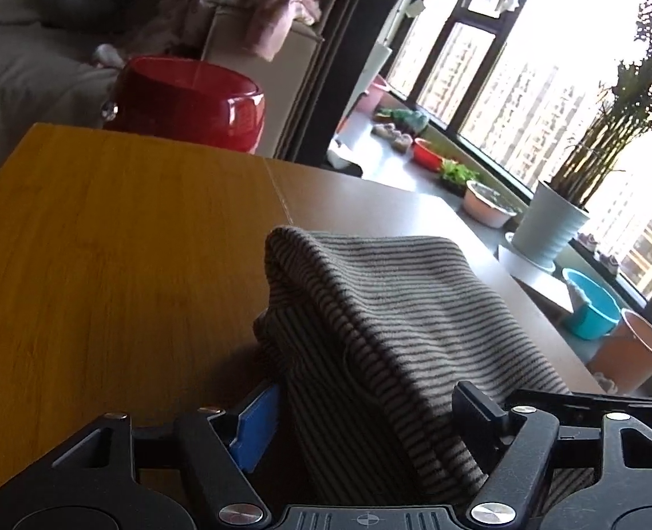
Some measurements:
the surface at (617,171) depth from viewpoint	178.4 cm
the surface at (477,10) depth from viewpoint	285.6 cm
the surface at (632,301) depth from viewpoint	168.4 cm
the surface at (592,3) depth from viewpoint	193.9 cm
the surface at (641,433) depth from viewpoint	6.9 cm
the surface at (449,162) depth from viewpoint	265.7 cm
